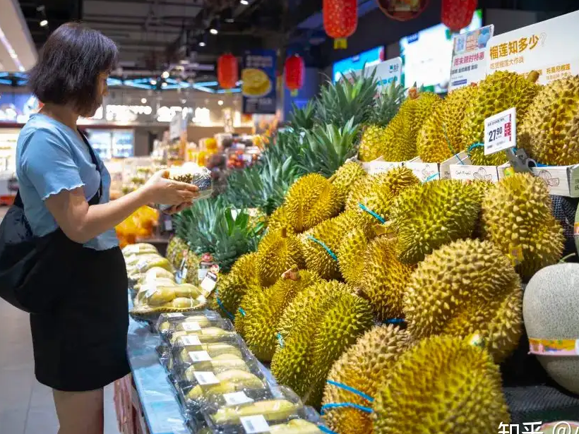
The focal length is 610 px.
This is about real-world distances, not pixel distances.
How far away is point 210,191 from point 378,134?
0.80 m

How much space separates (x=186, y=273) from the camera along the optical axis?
3126 mm

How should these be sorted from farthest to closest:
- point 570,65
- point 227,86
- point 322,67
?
point 322,67 > point 227,86 > point 570,65

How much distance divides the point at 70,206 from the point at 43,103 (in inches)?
14.7

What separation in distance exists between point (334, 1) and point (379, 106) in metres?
5.71

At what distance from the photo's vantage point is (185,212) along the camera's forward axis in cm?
378

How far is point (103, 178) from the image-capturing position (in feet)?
6.32

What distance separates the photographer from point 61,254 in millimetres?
1744

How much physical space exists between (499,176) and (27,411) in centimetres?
320

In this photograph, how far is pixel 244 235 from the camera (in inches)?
106

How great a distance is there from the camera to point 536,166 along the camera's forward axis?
1.69 m

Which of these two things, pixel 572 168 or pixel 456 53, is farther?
pixel 456 53

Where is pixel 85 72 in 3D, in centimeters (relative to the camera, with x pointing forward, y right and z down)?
(177, -60, -42)

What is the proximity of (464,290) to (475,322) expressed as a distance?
74mm

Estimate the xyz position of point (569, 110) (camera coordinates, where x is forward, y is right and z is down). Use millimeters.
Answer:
(1630, 744, -284)

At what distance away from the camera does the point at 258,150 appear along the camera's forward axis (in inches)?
194

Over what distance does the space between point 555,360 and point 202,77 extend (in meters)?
23.8

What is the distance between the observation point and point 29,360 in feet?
15.0

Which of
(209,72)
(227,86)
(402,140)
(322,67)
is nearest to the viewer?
(402,140)

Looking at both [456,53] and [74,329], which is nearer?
[74,329]

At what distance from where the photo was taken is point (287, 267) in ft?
7.28

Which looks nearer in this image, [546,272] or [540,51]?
[546,272]

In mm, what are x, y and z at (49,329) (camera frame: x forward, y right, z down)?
(1832, -726, 342)
